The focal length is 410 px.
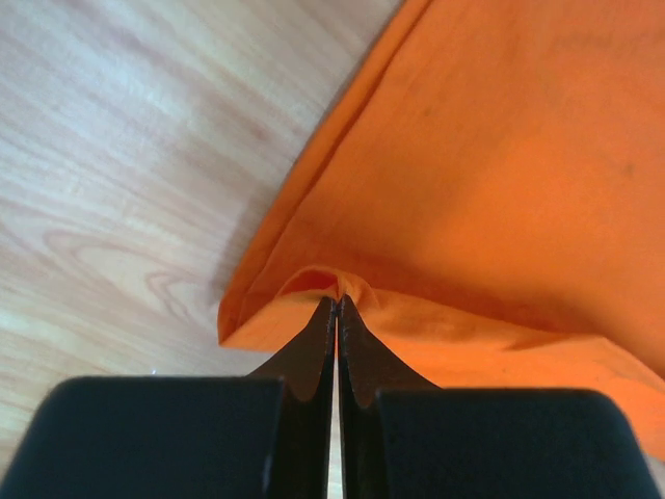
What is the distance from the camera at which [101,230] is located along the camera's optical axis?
0.553 ft

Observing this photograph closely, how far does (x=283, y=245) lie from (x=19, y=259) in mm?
109

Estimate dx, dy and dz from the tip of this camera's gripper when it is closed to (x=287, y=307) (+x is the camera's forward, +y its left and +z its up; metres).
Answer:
(0.036, 0.023, -0.004)

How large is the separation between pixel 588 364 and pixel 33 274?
0.338 metres

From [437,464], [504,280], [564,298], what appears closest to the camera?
[437,464]

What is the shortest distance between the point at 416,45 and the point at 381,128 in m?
0.036

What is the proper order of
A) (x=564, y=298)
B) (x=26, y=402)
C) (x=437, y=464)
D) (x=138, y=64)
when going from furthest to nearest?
(x=564, y=298), (x=26, y=402), (x=138, y=64), (x=437, y=464)

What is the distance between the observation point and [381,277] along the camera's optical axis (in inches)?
8.60

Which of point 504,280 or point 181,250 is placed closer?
point 181,250

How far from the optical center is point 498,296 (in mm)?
250

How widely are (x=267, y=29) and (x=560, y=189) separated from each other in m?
0.176

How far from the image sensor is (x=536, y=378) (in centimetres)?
28.9

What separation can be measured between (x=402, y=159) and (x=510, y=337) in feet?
0.434

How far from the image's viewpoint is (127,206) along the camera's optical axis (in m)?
0.167

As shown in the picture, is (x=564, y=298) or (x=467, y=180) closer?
(x=467, y=180)

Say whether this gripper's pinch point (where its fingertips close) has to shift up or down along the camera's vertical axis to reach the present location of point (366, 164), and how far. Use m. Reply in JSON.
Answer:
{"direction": "up", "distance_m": 0.061}

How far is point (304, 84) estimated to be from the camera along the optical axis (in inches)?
6.51

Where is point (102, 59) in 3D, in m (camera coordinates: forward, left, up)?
(0.143, 0.085, 0.069)

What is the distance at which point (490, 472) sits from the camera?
0.029 m

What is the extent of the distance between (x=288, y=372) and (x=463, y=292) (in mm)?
180

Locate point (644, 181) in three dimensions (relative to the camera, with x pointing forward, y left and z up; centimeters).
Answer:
(24.3, -18.5, 4.3)

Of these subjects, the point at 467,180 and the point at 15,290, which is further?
the point at 467,180

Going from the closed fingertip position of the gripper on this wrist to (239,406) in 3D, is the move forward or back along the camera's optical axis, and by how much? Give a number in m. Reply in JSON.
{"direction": "back", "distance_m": 0.117}

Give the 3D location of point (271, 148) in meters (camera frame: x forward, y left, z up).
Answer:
(0.173, 0.029, 0.045)

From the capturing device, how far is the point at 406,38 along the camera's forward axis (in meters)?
0.168

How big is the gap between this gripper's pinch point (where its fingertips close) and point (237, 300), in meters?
0.068

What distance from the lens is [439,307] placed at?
0.741 feet
